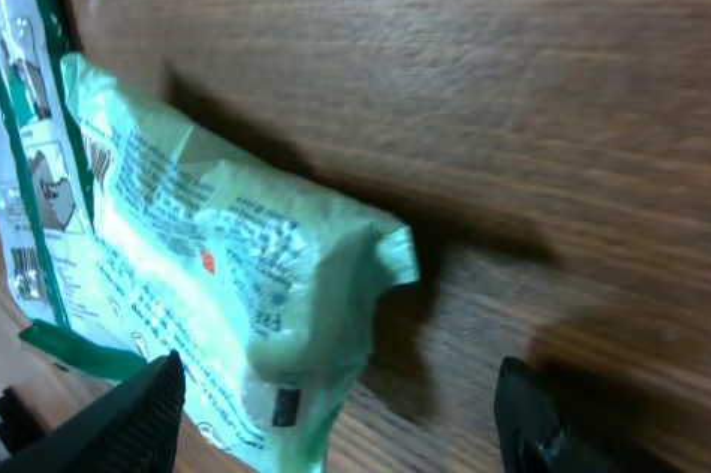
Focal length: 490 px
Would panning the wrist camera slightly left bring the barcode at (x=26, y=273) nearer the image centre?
yes
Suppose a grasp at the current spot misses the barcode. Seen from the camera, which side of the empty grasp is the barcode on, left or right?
left
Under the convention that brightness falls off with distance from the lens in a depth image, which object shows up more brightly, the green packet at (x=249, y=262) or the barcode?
the green packet
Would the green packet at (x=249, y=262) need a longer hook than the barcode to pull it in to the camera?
no
